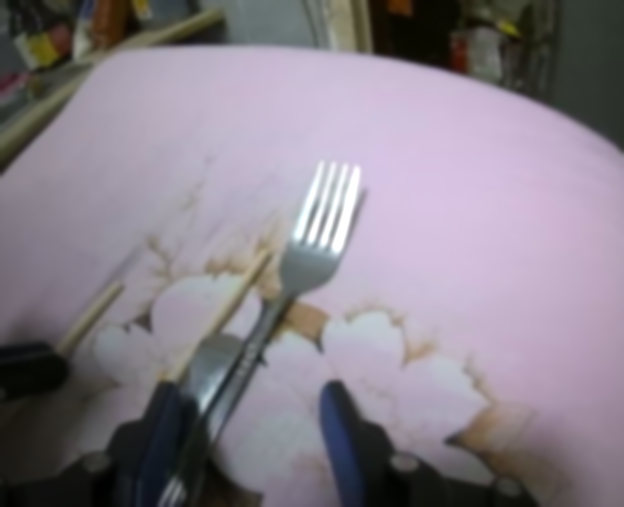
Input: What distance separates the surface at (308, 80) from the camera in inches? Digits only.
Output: 9.6
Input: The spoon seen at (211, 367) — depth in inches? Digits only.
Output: 5.0
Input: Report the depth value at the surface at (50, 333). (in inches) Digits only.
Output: 5.8
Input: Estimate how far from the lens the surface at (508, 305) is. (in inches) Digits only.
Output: 5.2
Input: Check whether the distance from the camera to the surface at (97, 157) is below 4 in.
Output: No.
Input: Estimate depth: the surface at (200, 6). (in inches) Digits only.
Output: 23.0
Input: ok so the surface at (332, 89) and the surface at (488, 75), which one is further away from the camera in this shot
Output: surface at (488, 75)
